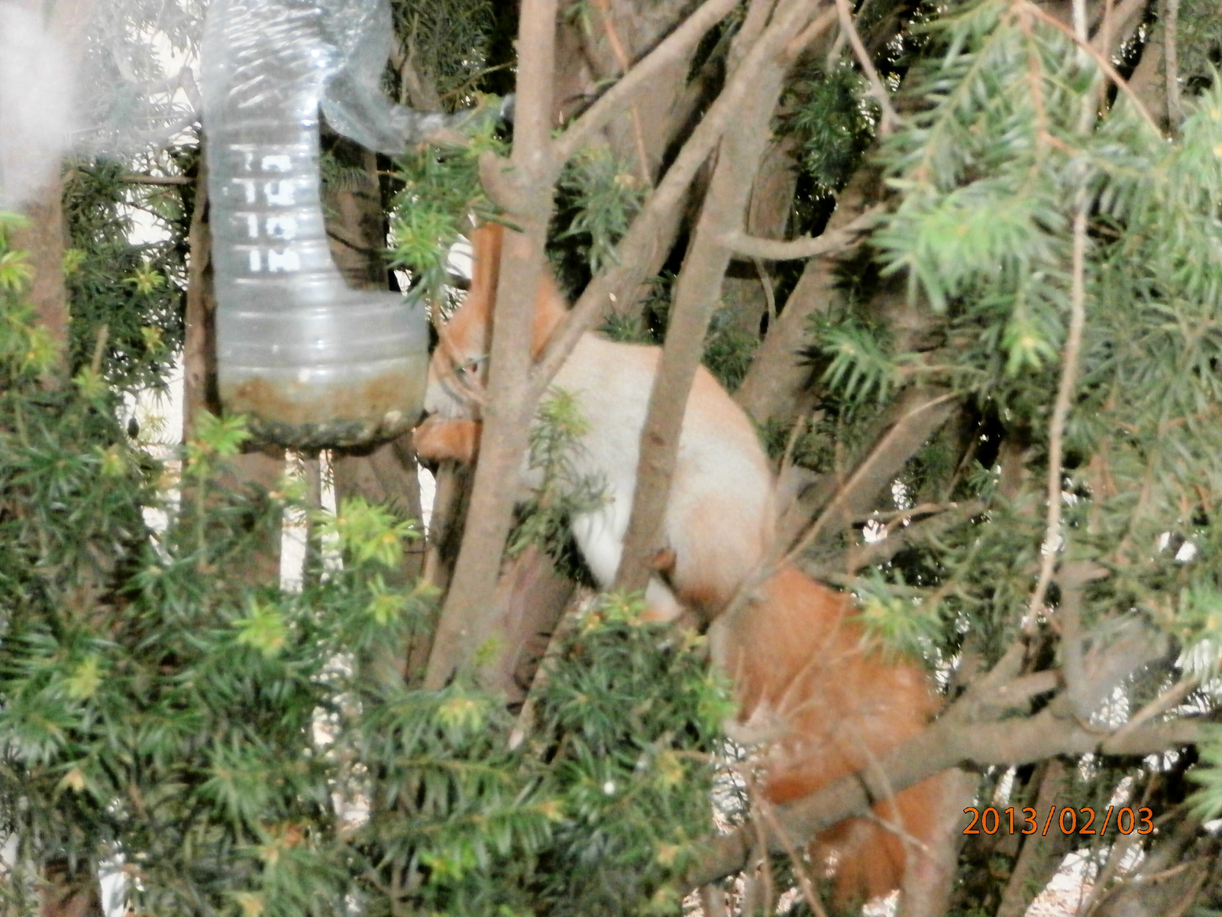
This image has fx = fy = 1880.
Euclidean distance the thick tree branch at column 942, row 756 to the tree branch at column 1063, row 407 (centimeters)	24.6
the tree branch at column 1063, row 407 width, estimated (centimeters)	0.7
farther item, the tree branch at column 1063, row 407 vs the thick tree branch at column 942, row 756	thick tree branch
